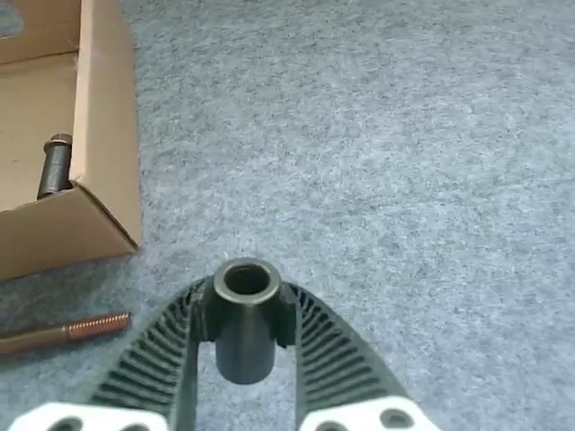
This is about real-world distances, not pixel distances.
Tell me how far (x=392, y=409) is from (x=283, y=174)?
0.17 metres

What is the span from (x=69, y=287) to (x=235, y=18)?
22.5cm

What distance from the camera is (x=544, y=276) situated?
0.622ft

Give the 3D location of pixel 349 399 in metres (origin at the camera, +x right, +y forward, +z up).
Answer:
(0.014, 0.082, -0.038)

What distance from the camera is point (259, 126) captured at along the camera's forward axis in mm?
252

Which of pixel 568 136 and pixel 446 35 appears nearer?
pixel 568 136

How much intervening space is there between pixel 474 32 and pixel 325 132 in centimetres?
13.1

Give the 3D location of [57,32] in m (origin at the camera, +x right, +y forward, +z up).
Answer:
(-0.154, 0.285, 0.122)

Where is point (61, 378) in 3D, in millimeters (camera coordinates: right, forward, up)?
(-99, 185, -77)

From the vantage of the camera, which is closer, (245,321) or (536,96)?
(245,321)

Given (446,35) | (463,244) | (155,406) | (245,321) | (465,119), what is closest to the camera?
(155,406)

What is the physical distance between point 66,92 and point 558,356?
12.54 inches

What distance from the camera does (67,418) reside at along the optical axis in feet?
0.23

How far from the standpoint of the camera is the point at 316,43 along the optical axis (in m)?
0.29

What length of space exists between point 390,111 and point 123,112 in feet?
0.51

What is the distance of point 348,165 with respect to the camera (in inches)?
9.08

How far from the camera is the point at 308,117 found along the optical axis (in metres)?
0.25

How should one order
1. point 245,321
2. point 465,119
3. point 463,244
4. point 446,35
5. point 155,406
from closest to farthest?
point 155,406 → point 245,321 → point 463,244 → point 465,119 → point 446,35

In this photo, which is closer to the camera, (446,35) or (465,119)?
(465,119)

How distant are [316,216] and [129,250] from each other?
0.323 ft

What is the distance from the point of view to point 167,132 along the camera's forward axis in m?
0.26

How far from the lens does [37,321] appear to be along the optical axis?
0.20 m

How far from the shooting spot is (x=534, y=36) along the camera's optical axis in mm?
270
